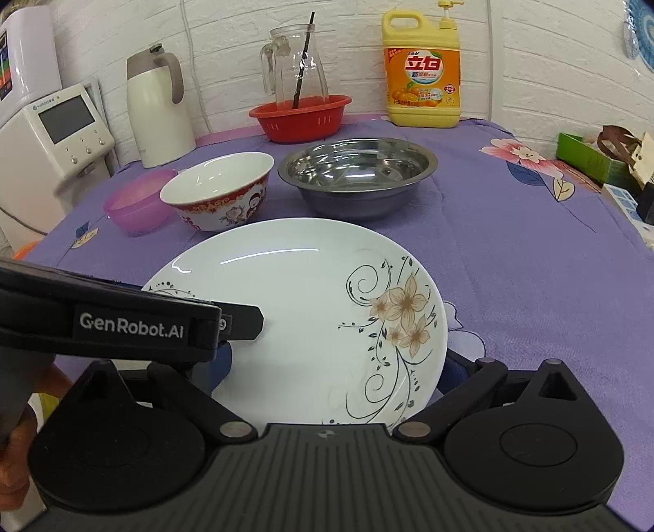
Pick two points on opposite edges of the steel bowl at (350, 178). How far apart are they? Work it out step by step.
Physical size ≈ 11.0 cm
Edge pixels: (284, 180), (424, 178)
Size in the image = √((424 − 284)² + (180 − 178)²) = 140 px
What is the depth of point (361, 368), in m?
0.130
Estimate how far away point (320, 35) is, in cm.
48.7
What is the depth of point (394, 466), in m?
0.045
